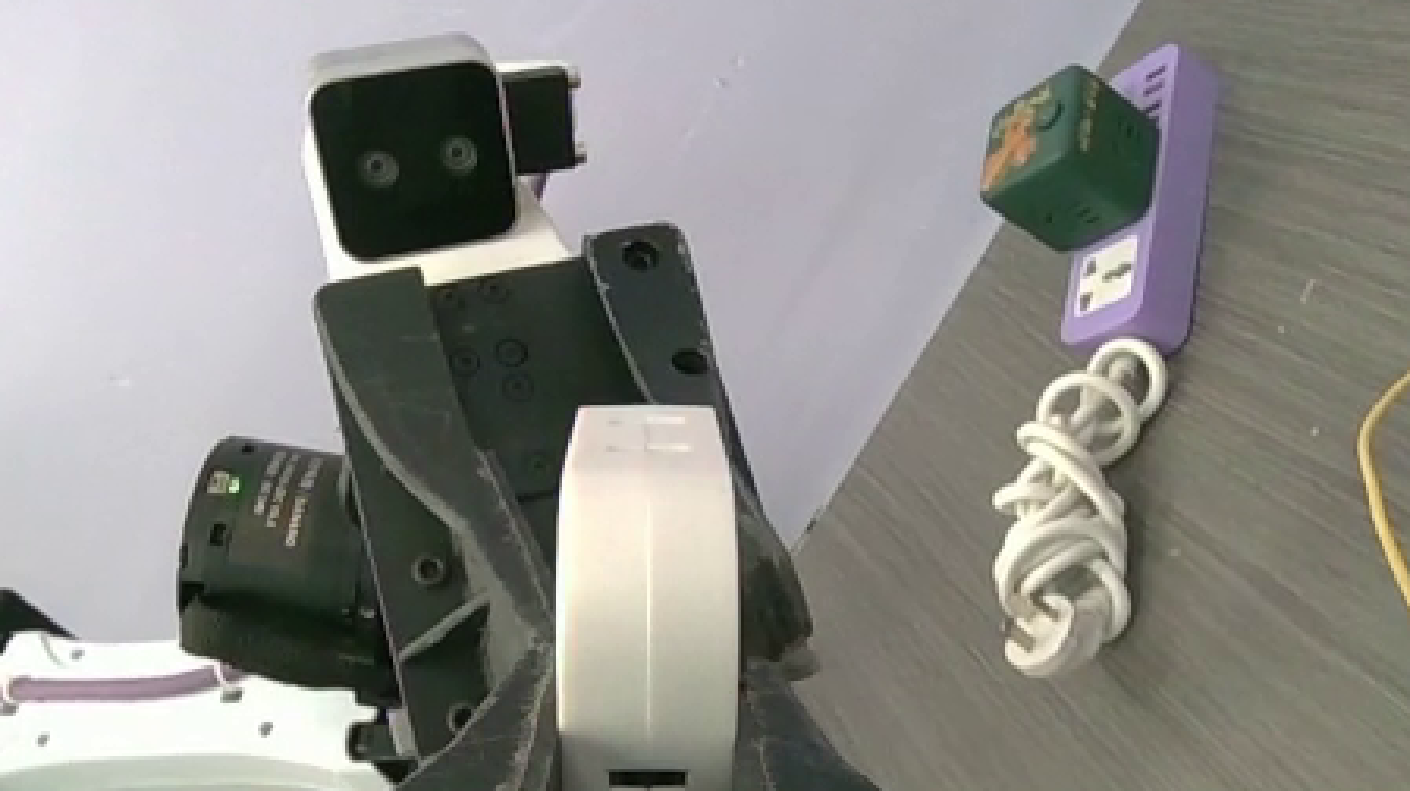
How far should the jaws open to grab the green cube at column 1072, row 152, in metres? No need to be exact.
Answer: 0.08
